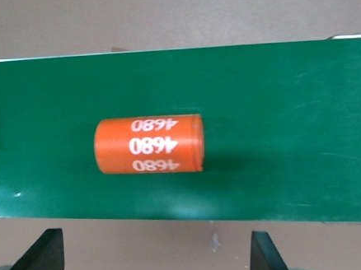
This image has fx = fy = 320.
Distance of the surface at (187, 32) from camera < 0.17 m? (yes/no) No.
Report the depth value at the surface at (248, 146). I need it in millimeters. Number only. 265
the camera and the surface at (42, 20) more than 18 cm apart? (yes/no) Yes.
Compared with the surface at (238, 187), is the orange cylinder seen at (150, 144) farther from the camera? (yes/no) No.
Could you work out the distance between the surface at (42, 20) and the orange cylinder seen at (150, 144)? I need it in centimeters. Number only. 22.4
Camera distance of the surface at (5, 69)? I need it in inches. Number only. 11.3
